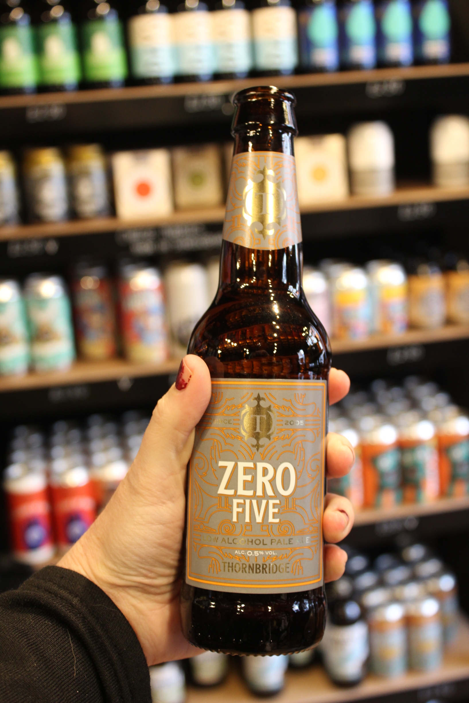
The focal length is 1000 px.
Distance between the white box with orange dot located at (321, 168) and the surface at (228, 581) please
Round it.

3 ft

Given 10 ft, is the blurred bottle on shelf located at (344, 640) nearer the camera than that?

yes

Pick the nearer of the surface at (169, 531) and the white box with orange dot located at (321, 168).

the surface at (169, 531)

For this image, determine the depth of the surface at (187, 286). Round it.

5 ft

